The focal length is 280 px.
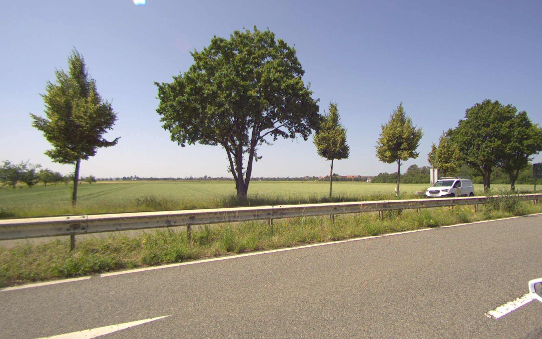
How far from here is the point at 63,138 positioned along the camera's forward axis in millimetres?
16755

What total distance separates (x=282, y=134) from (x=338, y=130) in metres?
7.55

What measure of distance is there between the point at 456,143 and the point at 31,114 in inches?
1883

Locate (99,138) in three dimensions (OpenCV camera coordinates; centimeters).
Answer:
(-1099, -202, 1756)

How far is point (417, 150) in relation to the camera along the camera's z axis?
31.1 metres

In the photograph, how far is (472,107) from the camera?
4120 centimetres

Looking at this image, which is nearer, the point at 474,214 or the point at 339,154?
the point at 474,214

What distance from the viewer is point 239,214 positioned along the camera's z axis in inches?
248

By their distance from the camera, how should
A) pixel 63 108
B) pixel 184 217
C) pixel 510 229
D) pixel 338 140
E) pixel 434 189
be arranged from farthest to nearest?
pixel 338 140 > pixel 434 189 > pixel 63 108 > pixel 510 229 > pixel 184 217

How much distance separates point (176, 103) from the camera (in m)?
16.8

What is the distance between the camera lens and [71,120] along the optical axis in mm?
16654

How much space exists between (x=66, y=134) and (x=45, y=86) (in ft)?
9.40

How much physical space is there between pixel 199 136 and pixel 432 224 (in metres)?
15.2

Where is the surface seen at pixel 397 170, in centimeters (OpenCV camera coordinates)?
(1474, -16, 3299)

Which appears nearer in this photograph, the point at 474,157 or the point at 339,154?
the point at 339,154

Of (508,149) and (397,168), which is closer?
(397,168)

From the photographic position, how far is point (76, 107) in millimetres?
16178

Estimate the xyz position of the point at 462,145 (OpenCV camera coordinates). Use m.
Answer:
(28.06, -3.67, 41.09)

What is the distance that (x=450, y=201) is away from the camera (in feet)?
34.8

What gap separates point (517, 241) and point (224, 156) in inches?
667

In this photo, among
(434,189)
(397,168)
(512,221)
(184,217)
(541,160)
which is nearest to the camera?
(184,217)

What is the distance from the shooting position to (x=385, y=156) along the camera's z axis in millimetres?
32279

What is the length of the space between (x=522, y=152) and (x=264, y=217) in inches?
2082
